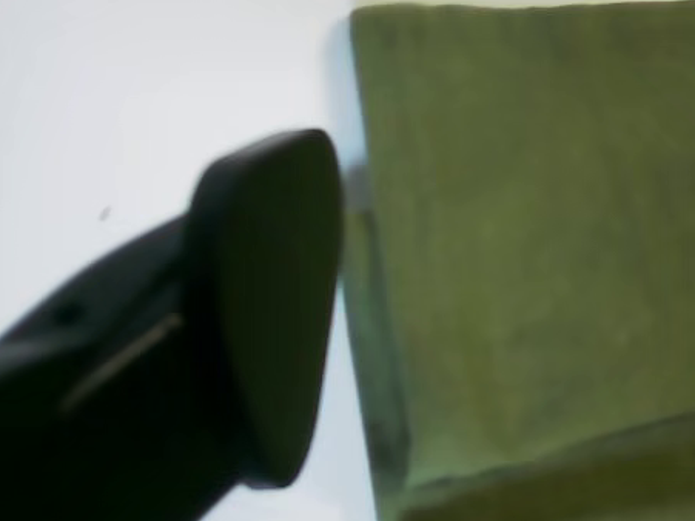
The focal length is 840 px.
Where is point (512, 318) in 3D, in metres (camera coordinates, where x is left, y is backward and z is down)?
(-0.038, -0.189, 0.013)

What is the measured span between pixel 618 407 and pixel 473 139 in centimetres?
7.1

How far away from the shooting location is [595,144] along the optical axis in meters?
0.193

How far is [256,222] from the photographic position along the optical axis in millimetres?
97

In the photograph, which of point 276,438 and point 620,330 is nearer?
point 276,438

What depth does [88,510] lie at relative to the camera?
0.079m

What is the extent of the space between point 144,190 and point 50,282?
0.028 metres

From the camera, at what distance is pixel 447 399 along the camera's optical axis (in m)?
0.188

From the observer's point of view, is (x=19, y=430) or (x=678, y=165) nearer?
(x=19, y=430)

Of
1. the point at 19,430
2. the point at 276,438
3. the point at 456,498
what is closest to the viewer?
the point at 19,430

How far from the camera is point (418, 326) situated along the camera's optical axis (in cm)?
19.1

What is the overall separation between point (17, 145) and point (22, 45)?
0.079 ft

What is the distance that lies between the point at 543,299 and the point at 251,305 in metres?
0.109

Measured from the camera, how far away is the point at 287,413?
0.101 m

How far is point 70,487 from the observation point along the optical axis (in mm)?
77

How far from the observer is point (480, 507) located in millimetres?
184

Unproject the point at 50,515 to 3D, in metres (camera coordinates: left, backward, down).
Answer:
(0.023, -0.076, 0.020)

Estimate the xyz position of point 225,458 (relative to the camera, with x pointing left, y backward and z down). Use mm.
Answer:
(12, -96, 21)

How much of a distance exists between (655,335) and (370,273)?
0.221 feet

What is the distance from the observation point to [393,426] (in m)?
0.190

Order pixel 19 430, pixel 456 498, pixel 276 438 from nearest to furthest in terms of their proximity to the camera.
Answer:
1. pixel 19 430
2. pixel 276 438
3. pixel 456 498

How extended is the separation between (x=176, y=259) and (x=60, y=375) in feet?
0.059

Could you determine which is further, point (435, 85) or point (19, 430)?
point (435, 85)
